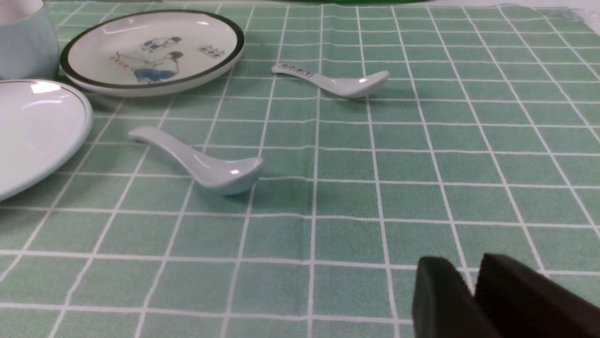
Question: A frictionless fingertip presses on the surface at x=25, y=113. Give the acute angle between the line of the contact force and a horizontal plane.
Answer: around 83 deg

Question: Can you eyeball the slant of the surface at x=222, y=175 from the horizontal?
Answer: around 13 deg

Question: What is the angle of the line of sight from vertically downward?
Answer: around 48 deg

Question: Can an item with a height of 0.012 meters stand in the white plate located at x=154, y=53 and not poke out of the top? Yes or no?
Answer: yes

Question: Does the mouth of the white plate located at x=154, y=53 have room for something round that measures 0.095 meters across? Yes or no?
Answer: yes

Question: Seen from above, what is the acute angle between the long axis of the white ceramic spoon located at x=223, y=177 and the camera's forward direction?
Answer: around 56 deg

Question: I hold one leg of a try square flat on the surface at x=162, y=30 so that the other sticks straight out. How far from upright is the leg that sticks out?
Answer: around 13 deg

